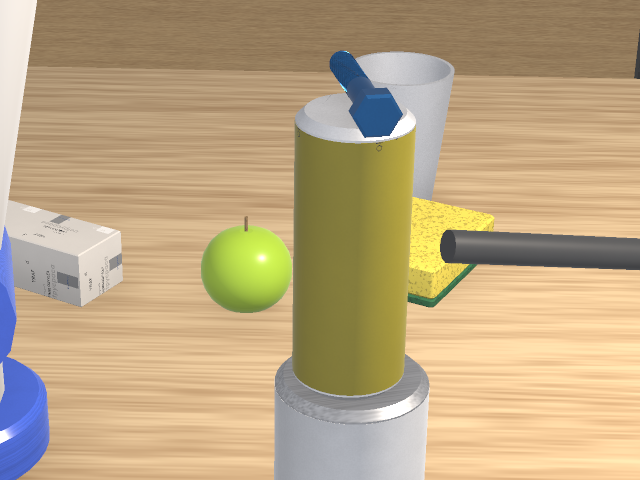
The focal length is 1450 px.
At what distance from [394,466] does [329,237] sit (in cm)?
12.0

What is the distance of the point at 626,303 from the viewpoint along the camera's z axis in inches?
39.29

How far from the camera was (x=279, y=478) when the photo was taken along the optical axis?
0.700m

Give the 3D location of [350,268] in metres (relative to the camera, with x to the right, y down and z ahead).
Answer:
(0.013, 0.013, 0.635)

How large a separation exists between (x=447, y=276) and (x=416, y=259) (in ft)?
0.086

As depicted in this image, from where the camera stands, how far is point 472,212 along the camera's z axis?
1060 mm

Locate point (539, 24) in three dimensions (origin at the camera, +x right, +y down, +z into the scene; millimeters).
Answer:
(677, -665, 4471)

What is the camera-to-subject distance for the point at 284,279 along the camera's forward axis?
0.957m

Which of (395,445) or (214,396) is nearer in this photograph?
(395,445)

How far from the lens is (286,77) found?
1.415m

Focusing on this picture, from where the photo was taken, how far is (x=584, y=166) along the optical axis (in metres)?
1.221

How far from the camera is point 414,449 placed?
2.242ft

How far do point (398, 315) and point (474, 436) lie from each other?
0.210m

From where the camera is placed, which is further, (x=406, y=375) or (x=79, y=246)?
(x=79, y=246)

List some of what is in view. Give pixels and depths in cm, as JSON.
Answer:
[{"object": "bolt", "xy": [366, 99], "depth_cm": 59.4}]

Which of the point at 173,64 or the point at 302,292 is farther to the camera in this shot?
the point at 173,64

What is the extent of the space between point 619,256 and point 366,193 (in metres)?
0.388

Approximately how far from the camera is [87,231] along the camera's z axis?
3.266ft
